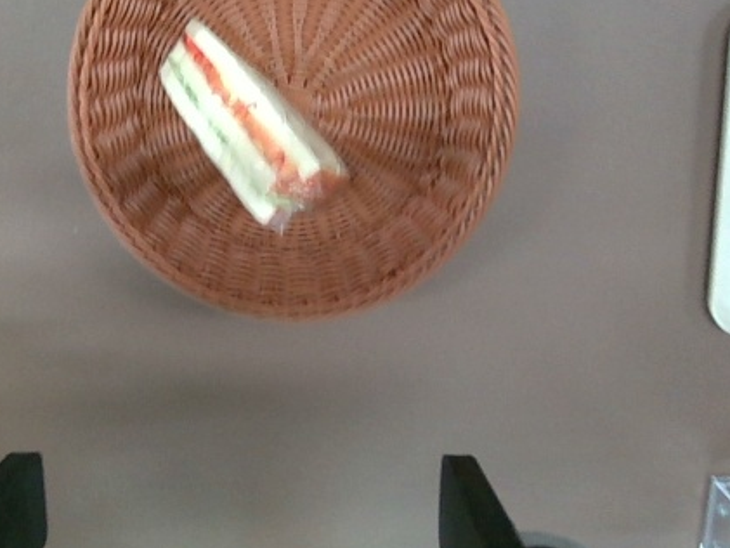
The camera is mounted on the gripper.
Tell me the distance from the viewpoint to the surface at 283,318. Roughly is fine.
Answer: 48 centimeters.
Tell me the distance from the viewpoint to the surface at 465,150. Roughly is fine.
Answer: 47 centimeters.
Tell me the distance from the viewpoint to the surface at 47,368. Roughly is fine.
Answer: 54 centimeters.
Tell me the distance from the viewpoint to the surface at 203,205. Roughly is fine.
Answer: 49 centimeters.
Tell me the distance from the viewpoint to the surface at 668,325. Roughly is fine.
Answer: 58 centimeters.
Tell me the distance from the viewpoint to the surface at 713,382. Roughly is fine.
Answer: 60 centimeters.
